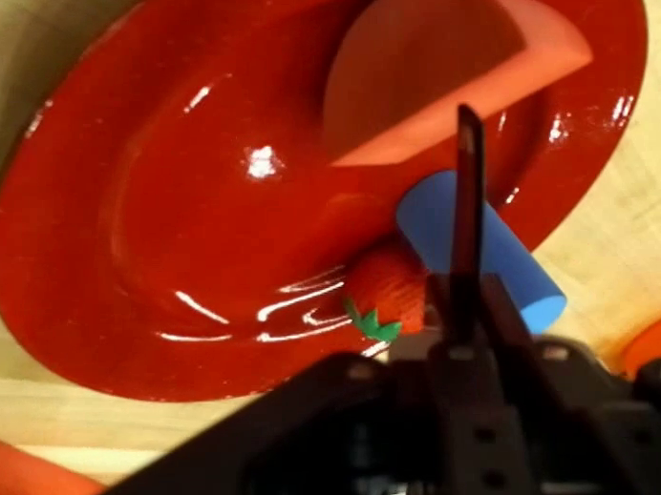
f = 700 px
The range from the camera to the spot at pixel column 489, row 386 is 11.5 cm.
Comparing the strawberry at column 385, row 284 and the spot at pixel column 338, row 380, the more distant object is the strawberry at column 385, row 284.
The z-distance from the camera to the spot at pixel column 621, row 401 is 10.8 cm.
